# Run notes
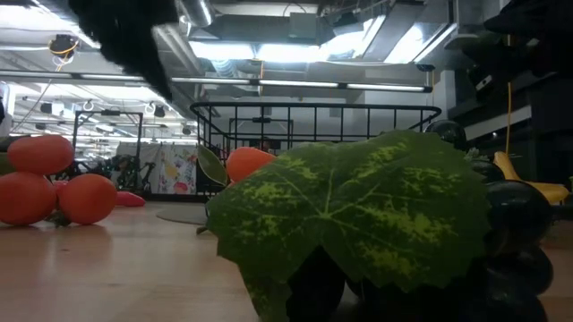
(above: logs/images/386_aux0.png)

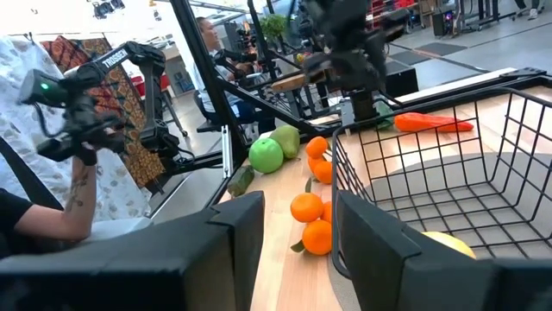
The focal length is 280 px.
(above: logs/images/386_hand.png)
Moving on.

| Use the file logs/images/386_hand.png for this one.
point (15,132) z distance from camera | 1.78 m |
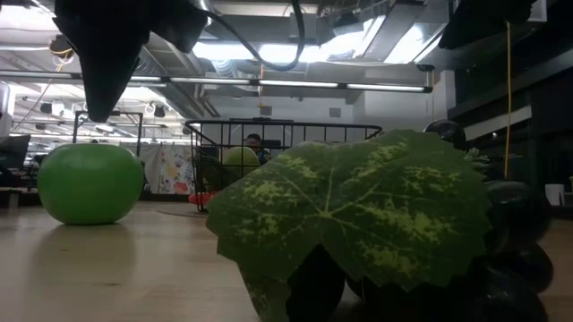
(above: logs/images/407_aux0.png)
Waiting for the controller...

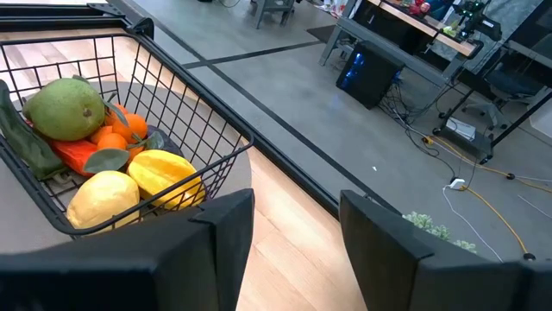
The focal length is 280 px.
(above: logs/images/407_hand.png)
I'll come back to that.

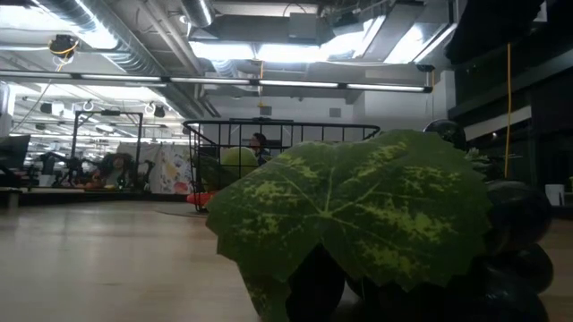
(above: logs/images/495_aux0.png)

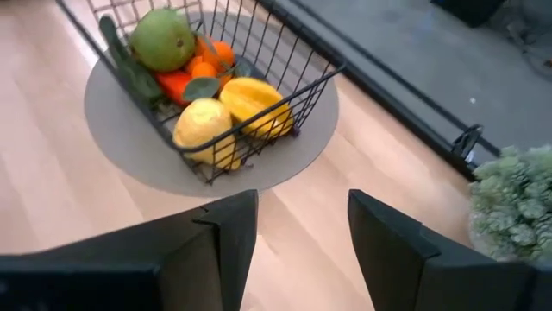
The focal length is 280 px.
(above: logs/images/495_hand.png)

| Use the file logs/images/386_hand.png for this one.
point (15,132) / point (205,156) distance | 1.71 m |
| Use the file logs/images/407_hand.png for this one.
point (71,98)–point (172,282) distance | 0.39 m |
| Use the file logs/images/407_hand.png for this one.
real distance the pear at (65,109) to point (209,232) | 0.37 m |
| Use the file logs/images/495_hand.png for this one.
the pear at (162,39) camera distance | 0.35 m |
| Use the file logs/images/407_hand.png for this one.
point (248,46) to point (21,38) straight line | 2.30 m |
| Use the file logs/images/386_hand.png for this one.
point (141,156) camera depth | 2.88 m |
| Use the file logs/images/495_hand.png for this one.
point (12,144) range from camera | 0.33 m |
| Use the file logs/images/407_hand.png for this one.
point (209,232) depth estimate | 0.06 m |
